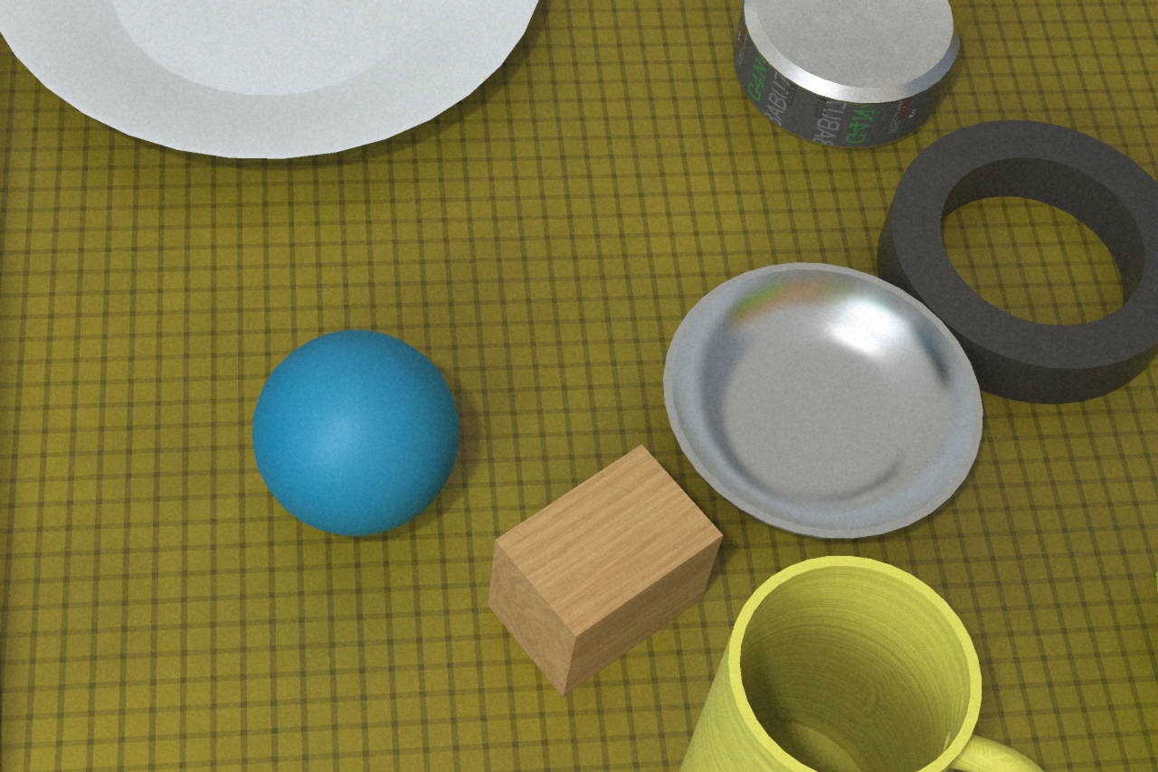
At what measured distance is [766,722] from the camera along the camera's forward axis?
1.997 ft

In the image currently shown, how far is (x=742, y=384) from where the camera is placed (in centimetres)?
67.6

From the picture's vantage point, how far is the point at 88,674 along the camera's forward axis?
60.1cm

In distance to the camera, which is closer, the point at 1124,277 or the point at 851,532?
the point at 851,532

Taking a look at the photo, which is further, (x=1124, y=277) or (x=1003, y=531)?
(x=1124, y=277)

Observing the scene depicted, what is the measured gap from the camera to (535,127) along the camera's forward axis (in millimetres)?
734

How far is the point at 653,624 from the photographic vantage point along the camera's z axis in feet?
2.03

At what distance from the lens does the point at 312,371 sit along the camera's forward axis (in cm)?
59.3

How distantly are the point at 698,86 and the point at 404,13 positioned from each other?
4.72 inches

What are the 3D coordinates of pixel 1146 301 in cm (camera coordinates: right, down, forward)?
(20.4, -3.0, 68.6)

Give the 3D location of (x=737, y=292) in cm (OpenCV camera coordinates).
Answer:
(5.6, -3.3, 67.5)

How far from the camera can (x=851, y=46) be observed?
2.375ft

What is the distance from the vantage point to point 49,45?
71.1 centimetres

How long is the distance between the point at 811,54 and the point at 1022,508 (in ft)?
0.62

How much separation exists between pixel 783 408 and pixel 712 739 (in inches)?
6.99

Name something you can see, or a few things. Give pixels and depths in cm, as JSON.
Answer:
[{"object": "block", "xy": [602, 569], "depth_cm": 58.5}, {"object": "bowl", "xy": [822, 400], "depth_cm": 67.5}]

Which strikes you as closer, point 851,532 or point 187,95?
point 851,532

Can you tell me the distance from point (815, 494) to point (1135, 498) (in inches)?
4.55
